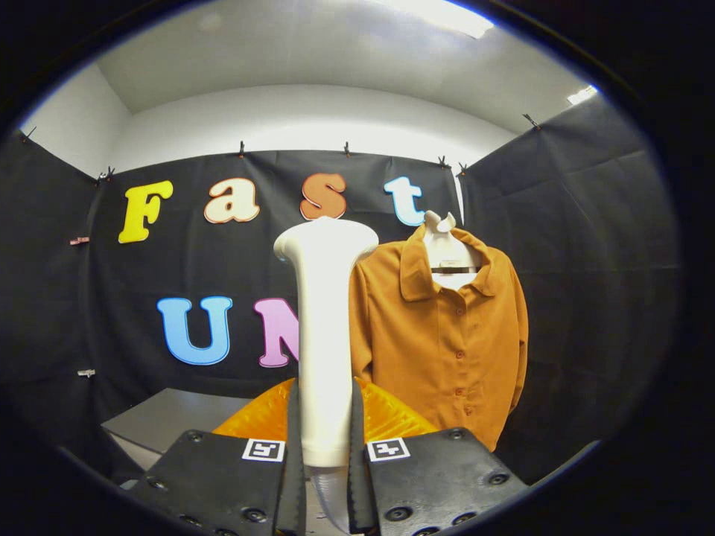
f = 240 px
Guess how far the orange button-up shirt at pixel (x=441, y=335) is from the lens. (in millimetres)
426 mm

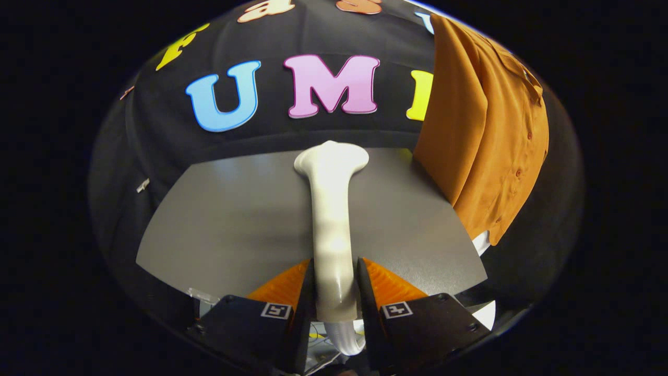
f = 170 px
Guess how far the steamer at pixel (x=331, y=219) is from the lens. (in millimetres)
162 mm

